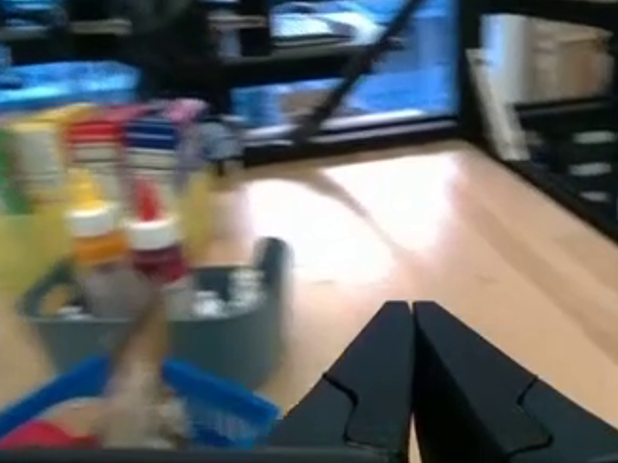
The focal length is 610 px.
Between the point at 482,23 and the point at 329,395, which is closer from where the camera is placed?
the point at 329,395

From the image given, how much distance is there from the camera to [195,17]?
537 mm

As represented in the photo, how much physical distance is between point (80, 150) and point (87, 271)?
0.486 ft

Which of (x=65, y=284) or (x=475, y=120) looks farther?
(x=475, y=120)

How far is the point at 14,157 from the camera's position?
51.4 centimetres

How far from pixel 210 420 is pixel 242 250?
0.881 feet

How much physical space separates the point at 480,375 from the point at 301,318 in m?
0.365

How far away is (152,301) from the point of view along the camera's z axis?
254 millimetres

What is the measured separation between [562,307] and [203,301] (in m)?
0.243

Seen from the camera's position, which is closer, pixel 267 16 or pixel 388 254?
pixel 388 254

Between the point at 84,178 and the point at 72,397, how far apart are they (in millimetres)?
144

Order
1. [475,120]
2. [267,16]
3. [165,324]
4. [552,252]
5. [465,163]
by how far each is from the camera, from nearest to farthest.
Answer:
[165,324]
[552,252]
[267,16]
[465,163]
[475,120]

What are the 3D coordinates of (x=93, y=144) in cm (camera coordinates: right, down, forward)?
(-17.2, -7.0, 50.1)

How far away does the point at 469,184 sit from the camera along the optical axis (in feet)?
2.117

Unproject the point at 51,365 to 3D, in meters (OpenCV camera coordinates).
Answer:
(-0.151, 0.079, 0.371)

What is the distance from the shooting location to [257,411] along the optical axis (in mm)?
270

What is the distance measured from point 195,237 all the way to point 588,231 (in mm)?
340

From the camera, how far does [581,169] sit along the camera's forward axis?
825mm

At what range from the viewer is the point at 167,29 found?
0.521m

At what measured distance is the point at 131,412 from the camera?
23.4 cm

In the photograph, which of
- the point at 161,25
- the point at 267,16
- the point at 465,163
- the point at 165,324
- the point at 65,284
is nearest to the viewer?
the point at 165,324

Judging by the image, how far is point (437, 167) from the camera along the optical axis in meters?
0.699

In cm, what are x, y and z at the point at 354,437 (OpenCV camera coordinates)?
(0.5, 2.0, 6.1)
